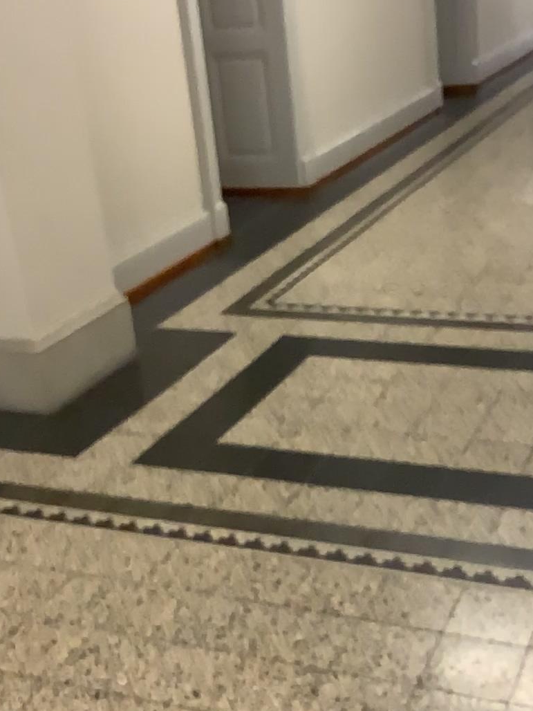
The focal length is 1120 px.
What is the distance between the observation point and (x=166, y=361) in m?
4.40

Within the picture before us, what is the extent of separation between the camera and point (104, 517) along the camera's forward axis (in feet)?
10.7

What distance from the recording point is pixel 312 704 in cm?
237

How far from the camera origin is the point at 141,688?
2.47m

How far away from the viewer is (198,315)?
16.0 ft

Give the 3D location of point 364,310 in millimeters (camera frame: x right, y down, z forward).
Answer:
(417, -194, 4739)

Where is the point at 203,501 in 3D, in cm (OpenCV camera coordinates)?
(-18, 43, 328)

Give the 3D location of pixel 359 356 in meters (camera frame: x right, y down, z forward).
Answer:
(0.35, 0.00, 4.26)

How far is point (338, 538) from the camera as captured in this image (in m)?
3.01

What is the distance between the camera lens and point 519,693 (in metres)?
2.32

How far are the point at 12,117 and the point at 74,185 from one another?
0.36 metres

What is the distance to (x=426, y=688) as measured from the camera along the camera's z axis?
2371 mm

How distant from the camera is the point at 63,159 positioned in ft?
13.3
